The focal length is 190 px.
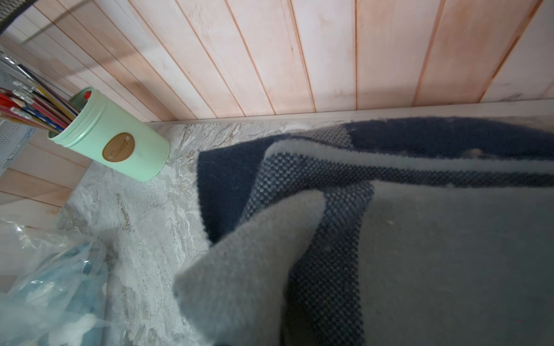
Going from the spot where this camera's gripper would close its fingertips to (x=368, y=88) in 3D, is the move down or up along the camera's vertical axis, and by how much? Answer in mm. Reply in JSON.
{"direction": "up", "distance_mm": 149}

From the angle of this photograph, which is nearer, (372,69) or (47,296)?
(372,69)

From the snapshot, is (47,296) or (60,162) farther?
(60,162)

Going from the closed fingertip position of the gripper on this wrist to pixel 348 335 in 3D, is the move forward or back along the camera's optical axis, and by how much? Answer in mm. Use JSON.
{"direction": "back", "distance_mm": 39}

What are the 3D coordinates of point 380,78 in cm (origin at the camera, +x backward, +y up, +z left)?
(-23.3, 10.4, -13.8)

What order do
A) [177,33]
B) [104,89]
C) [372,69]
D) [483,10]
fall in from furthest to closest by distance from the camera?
[104,89] > [177,33] > [372,69] > [483,10]

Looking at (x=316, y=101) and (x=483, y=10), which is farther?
(x=316, y=101)

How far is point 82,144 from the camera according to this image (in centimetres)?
30.7

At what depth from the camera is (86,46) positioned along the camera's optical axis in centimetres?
37.7

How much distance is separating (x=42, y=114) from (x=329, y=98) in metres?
0.41

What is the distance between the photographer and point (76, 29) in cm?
34.6

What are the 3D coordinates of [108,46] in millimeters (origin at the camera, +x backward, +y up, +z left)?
(-355, 213, 289)

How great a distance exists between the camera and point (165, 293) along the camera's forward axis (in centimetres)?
28.1

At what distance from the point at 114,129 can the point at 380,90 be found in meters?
0.40

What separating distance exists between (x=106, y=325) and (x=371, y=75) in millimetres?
501

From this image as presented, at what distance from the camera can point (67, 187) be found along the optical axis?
1.842 ft

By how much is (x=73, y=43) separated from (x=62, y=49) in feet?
0.19

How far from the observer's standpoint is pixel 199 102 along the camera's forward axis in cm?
40.3

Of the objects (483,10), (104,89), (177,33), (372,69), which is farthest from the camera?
(104,89)

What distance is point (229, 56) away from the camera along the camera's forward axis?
11.14 inches

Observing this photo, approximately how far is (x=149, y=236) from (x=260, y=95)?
29.9cm

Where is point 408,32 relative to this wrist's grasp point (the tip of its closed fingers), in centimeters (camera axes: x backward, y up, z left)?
(-9.2, 17.5, -13.7)

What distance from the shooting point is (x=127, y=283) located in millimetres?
318

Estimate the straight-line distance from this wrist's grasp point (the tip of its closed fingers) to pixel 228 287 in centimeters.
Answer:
5.6

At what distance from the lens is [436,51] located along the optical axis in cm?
19.2

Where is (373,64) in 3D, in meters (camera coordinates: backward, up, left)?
(-0.223, 0.114, -0.123)

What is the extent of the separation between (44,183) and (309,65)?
28.62 inches
